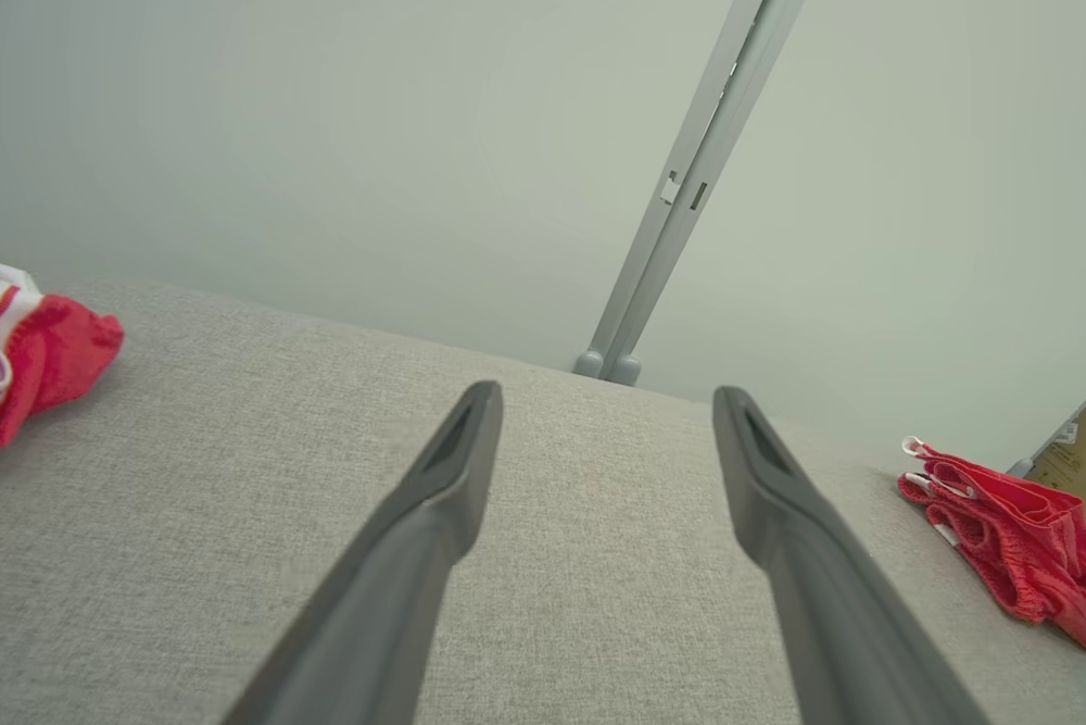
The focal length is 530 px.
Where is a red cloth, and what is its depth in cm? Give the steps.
Position in the image: (1052, 574)
Edge pixels: (985, 582), (1079, 500)
Apparent span = √((1079 - 985)² + (582 - 500)²) = 125 px
True span ≈ 8.1 cm
Distance = focal length · true span / apparent span = 530 · 8.1 / 125 = 34.3 cm
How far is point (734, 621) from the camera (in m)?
0.254
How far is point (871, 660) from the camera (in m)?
0.061
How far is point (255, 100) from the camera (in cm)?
42.2
